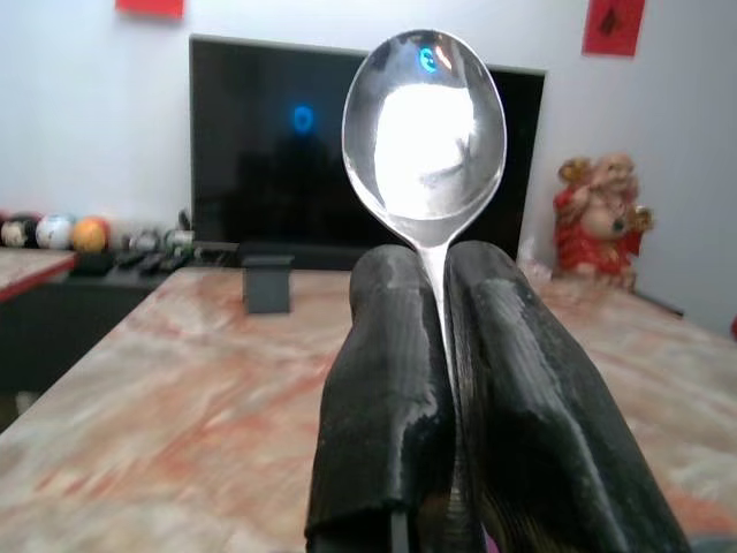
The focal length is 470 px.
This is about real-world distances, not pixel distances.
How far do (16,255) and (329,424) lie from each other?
1.061m

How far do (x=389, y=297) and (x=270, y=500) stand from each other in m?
0.300

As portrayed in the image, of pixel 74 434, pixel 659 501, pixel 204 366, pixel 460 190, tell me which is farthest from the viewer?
pixel 204 366

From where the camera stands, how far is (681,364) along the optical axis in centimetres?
58.8

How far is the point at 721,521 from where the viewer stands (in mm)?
327

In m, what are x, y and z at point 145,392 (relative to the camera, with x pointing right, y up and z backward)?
(-0.213, -0.119, -0.447)

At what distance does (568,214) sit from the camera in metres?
1.478

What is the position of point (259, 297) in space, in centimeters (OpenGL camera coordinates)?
(-15.2, -4.0, -66.8)

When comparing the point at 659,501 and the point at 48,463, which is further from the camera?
the point at 48,463

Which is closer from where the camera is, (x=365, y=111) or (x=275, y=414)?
(x=365, y=111)

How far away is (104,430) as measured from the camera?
0.387m

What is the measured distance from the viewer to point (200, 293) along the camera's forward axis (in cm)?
75.3

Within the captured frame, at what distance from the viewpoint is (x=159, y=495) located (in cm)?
31.8

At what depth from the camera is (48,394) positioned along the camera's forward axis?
1.424 feet

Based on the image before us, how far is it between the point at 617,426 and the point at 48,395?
509mm

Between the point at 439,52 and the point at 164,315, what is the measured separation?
0.623 metres

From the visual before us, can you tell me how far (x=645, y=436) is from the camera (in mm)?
423

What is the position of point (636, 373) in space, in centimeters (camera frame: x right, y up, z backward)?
(33.0, -12.6, -55.2)

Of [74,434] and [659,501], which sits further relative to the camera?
[74,434]

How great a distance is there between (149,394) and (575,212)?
138.2cm

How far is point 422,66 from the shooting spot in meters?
0.115

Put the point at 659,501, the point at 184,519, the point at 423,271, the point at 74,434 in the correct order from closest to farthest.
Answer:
the point at 659,501, the point at 423,271, the point at 184,519, the point at 74,434
